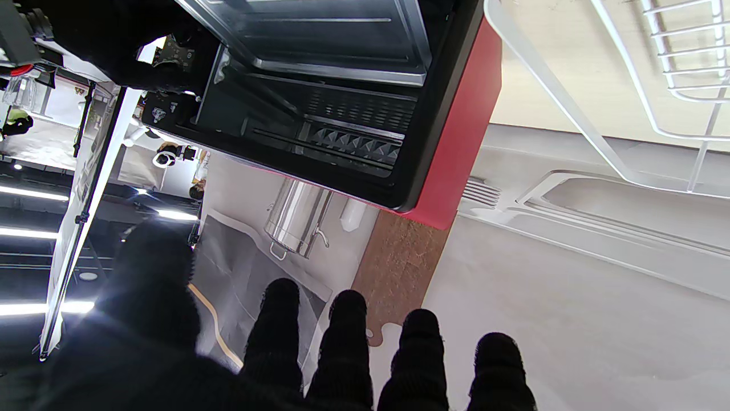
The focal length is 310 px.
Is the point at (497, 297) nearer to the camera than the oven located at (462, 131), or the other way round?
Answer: The oven located at (462, 131).
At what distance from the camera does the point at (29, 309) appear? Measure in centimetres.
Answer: About 248.6 centimetres.
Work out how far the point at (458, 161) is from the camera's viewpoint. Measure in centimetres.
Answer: About 28.7 centimetres.
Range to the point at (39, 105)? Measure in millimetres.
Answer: About 2988 millimetres.
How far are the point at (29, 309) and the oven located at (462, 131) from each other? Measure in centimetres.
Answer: About 360.1 centimetres.
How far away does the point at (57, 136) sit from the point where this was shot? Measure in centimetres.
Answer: About 342.0 centimetres.
